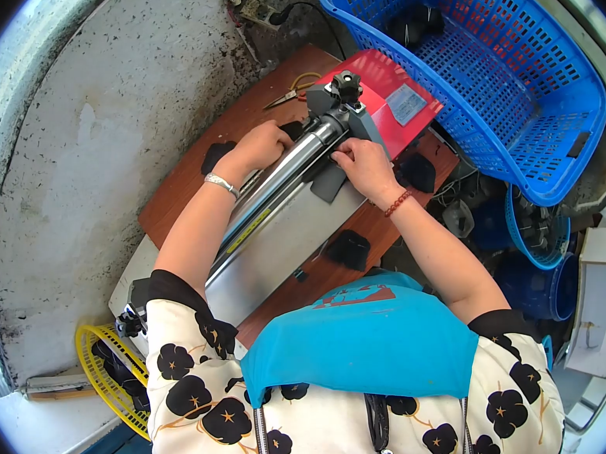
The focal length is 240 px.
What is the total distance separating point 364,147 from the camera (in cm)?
32.3

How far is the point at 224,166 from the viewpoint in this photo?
0.328 meters

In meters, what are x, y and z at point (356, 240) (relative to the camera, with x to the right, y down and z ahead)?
(0.132, 0.034, 0.577)

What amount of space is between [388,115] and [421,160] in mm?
263

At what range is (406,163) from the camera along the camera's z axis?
576mm

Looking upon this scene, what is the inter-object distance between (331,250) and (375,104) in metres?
0.357

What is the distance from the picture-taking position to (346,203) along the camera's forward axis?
0.426 m

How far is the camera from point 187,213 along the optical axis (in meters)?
0.298

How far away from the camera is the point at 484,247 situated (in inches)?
51.19

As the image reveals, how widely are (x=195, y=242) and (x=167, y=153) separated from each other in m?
0.476

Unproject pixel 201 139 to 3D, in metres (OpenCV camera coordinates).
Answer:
(-0.311, -0.269, 0.652)

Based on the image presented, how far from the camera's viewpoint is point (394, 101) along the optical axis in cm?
41.2

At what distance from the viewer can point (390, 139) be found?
38.5 centimetres

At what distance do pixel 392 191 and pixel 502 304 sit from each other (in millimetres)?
221

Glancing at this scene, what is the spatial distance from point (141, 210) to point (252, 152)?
584mm

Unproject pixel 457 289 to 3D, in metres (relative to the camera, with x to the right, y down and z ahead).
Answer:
(0.210, 0.085, 0.268)

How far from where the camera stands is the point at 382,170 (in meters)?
0.321

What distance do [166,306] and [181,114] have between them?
0.549 metres
